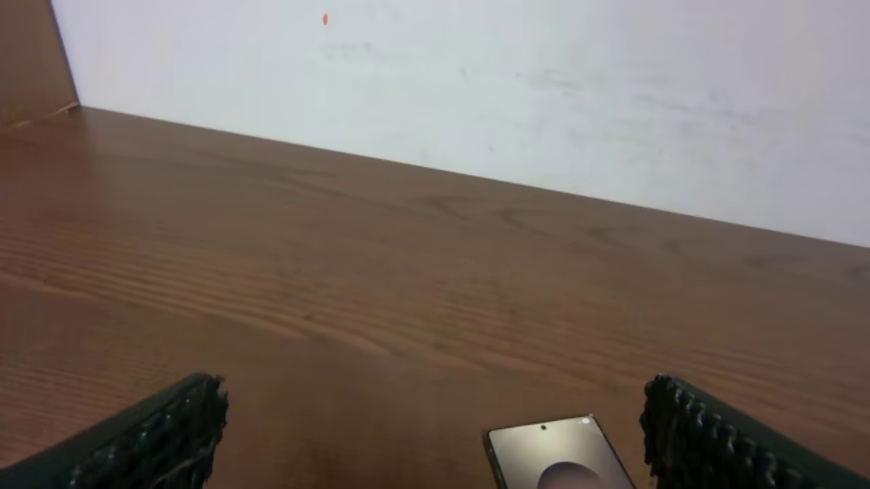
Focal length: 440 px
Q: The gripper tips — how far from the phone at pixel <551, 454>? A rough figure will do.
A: 20 cm.
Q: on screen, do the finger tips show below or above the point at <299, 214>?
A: Below.
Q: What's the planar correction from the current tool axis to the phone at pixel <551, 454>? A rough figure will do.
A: Right by 7 cm, then down by 15 cm.
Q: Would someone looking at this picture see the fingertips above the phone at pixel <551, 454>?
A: Yes.
